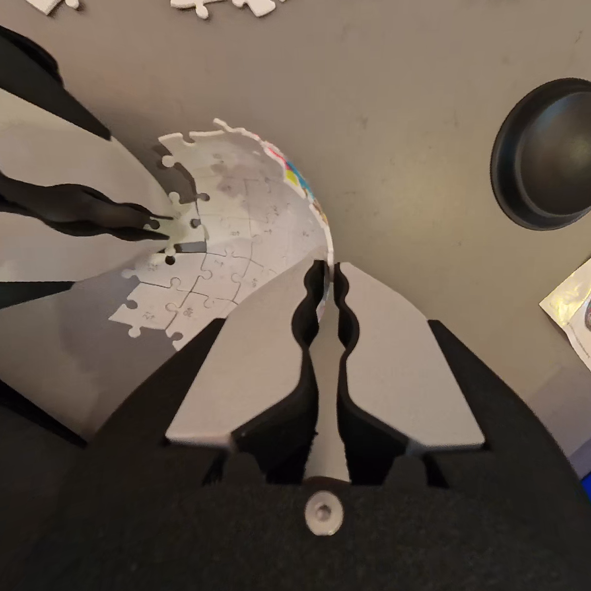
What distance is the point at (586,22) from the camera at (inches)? From the lens, the point at (586,22) is about 6.7in away.
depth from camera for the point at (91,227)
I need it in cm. The depth of the point at (91,227) is 15.3cm.
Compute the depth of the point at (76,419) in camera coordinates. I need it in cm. In camera coordinates, the point at (76,419) has a depth of 23.5cm.
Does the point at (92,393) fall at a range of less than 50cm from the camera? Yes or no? Yes.
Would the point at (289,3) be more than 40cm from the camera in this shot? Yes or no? No.
